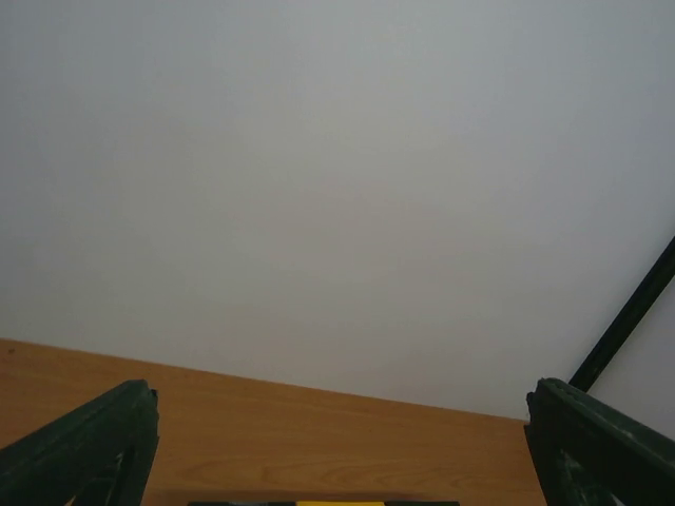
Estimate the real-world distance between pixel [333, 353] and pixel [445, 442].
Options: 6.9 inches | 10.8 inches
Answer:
10.8 inches
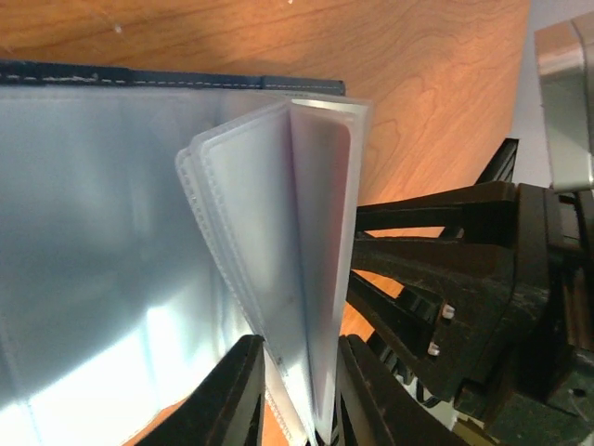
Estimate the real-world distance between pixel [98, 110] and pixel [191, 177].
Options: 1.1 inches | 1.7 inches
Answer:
1.1 inches
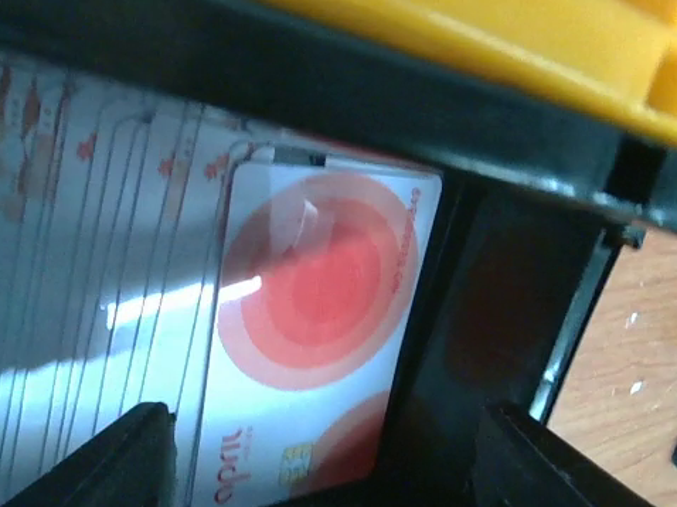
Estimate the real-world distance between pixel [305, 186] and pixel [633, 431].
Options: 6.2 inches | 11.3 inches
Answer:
6.2 inches
